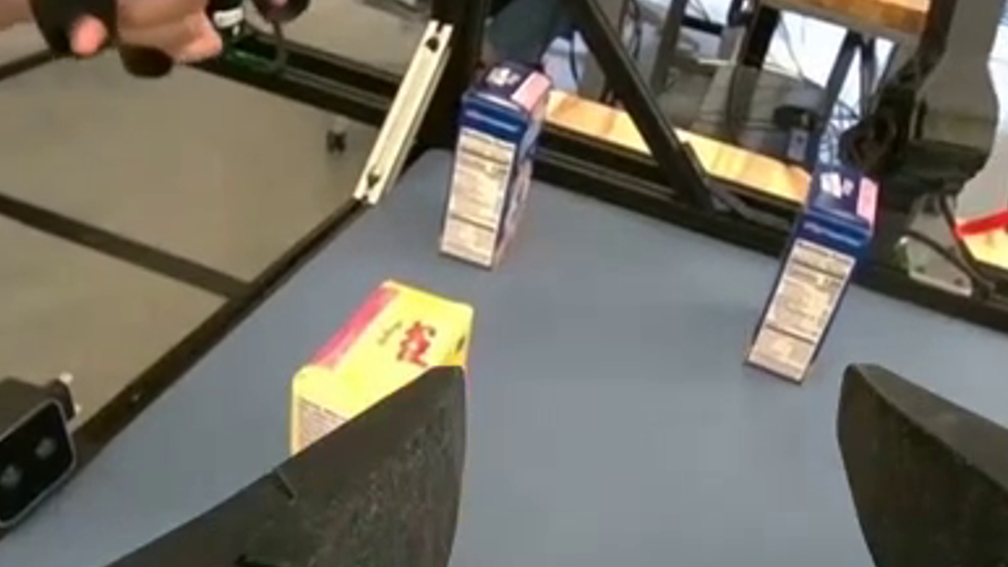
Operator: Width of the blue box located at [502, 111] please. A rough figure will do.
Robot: 48 millimeters
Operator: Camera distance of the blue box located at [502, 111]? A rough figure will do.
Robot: 507 millimeters
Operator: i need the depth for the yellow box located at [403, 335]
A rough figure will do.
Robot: 318 millimeters
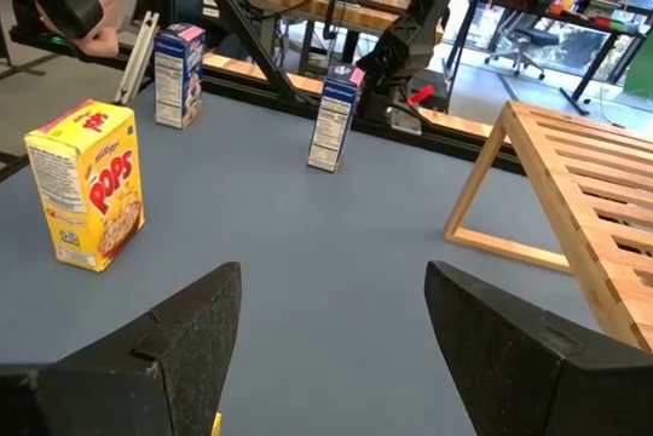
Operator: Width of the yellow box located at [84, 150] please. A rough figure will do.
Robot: 79 millimeters
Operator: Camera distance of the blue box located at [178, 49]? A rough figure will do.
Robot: 467 millimeters
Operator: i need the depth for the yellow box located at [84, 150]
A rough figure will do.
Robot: 264 millimeters
